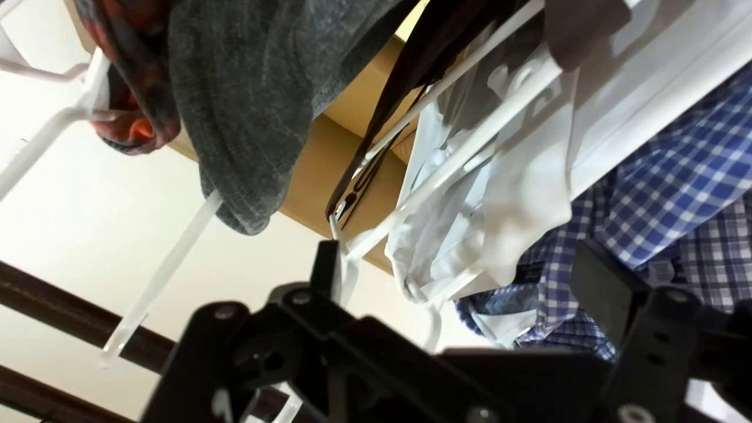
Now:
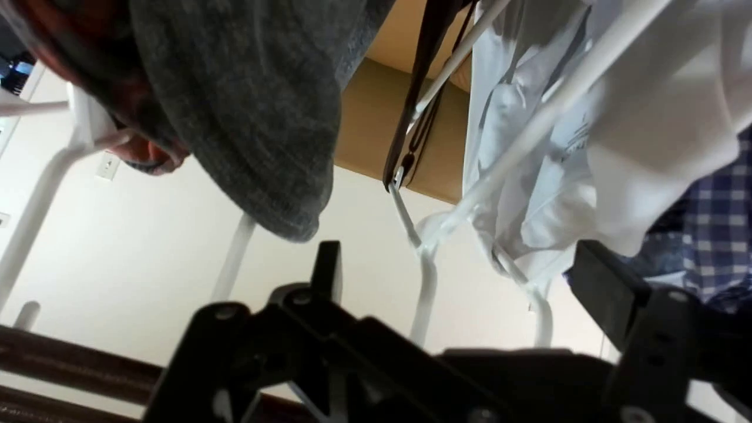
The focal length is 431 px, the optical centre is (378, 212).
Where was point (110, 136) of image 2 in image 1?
[103, 111]
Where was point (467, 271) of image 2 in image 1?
hidden
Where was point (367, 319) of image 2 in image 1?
on the gripper
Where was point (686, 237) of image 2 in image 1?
[542, 278]
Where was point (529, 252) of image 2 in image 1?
[432, 282]
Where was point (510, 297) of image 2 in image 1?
hidden
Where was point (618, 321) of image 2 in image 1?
on the gripper
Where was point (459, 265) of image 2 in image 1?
hidden
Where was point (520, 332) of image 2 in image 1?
hidden
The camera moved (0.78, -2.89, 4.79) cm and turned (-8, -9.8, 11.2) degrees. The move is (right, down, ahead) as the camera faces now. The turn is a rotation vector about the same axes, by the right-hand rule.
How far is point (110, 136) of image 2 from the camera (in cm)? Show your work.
In image 1: (103, 111)
Lens distortion: small
Without the rotation = (103, 111) rotated by (8, 9.8, -11.2) degrees = (172, 104)
Parallax in x = 172 - 110 = 62 px
Pixels from centre = 172 - 378 = -206 px
Depth = (focal length * move right - pixels from centre * move ahead) / parallax = (431 * 0.78 - (-206) * 4.79) / 62 = (336.18 - (-986.74)) / 62 = 1322.92 / 62 = 21.3 cm
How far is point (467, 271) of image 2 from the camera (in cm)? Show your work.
In image 1: hidden, so can't triangulate
Depth ≈ 205.5 cm
